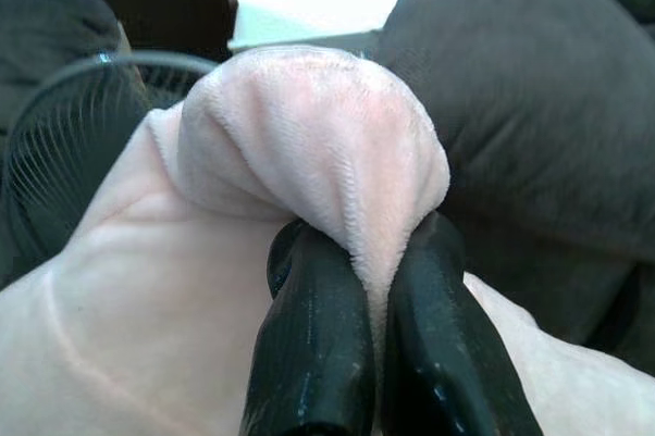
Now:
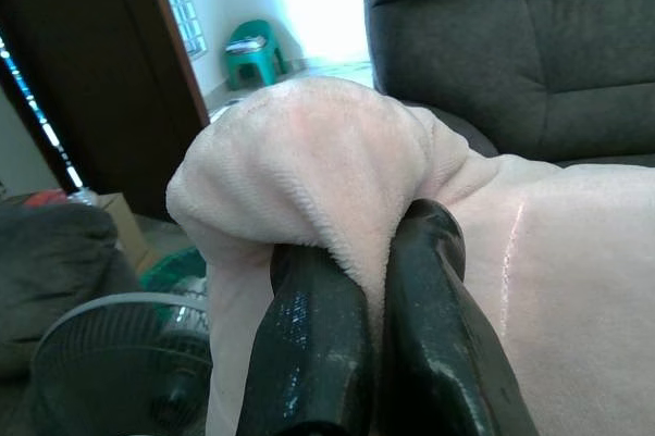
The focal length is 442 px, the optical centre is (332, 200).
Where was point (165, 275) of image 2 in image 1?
hidden
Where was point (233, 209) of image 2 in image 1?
moved
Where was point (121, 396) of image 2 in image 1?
hidden
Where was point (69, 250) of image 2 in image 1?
[57, 32]
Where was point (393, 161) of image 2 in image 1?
moved
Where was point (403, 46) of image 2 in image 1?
out of view
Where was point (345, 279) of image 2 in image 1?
on the gripper
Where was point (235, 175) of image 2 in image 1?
moved
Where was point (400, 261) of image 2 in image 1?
on the gripper
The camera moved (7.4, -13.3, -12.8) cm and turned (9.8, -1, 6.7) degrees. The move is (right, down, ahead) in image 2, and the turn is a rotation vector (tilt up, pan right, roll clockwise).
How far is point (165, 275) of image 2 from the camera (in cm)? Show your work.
Match in image 1: hidden, so can't triangulate
Depth by eye ≈ 104.8 cm
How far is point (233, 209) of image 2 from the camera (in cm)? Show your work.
Match in image 1: it moved, so can't triangulate
Depth by eye ≈ 8.0 cm
